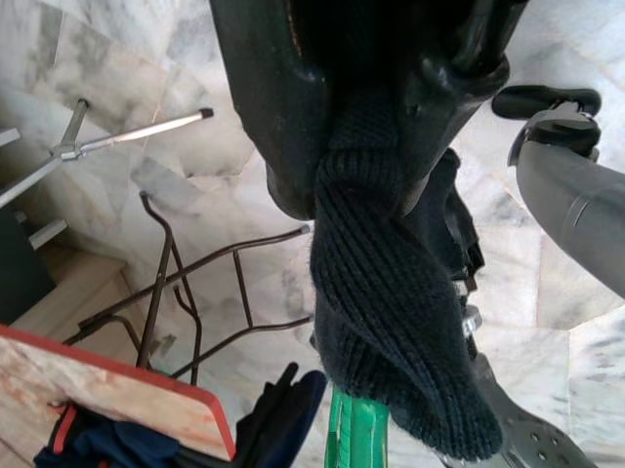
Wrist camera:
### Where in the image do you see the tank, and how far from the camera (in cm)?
Tank not found.

### what is distance between the spot at pixel (x=295, y=242) and the knit @ (x=381, y=323)
Roughly is fine.
About 120 cm.

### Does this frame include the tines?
No.

### Quick one: the spot at pixel (x=484, y=198) or the spot at pixel (x=537, y=190), which is farther out from the camera?
The spot at pixel (x=484, y=198).

### Tell me which of the spot at pixel (x=332, y=157) and the spot at pixel (x=576, y=222) sits nearer to the lens.
The spot at pixel (x=332, y=157).

